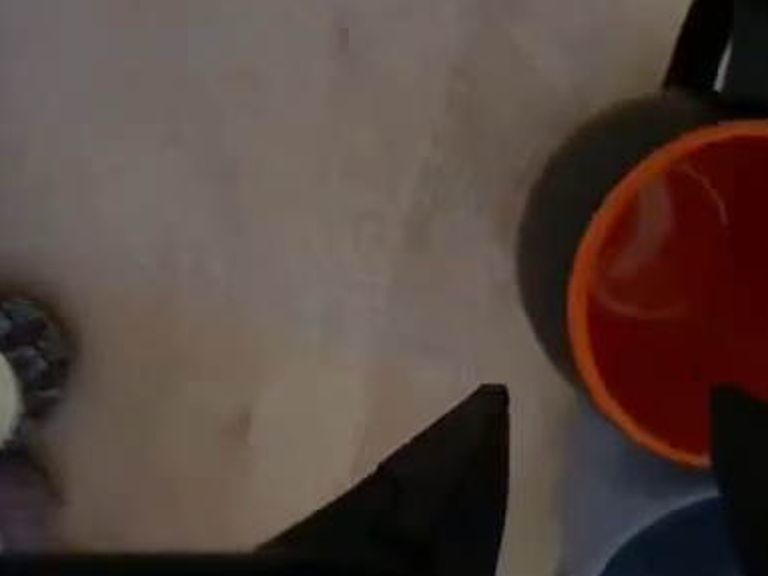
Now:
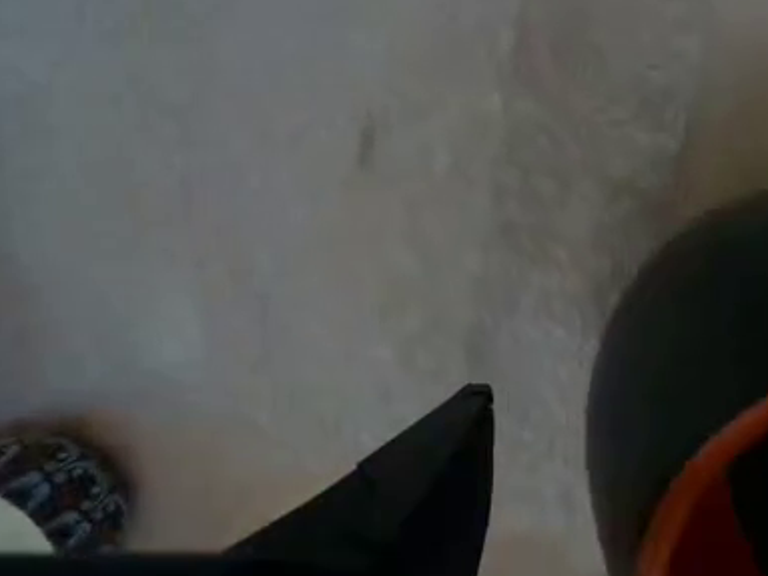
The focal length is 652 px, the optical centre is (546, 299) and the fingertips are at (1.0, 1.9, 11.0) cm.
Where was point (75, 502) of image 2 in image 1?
[32, 339]
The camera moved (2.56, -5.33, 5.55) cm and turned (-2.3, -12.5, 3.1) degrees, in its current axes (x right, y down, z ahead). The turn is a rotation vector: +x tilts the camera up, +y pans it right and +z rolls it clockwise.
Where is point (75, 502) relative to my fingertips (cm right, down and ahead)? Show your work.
Same point in image 1: (32, 339)
Lens distortion: small
With the camera's turn undone = (32, 339) rotated by (2.3, 12.5, -3.1) degrees = (234, 330)
Shift in y = 330 - 502 = -172 px
Pixels from centre = 330 - 299 = 31 px
Depth = (focal length * move down - pixels from centre * move ahead) / shift = (652 * (-5.33) - 31 * 5.55) / (-172) = (-3475.16 - 172.05) / (-172) = -3647.21 / (-172) = 21.2 cm
Right of the camera ~ -15.6 cm
Down from the camera ~ 6.7 cm
From the fingertips = (right, down, depth) - fingertips = (-15.6, 6.7, 21.2) - (1.0, 1.9, 11.0) = (-16.6, 4.8, 10.2) cm
Would closing now pinch that exact spot? no
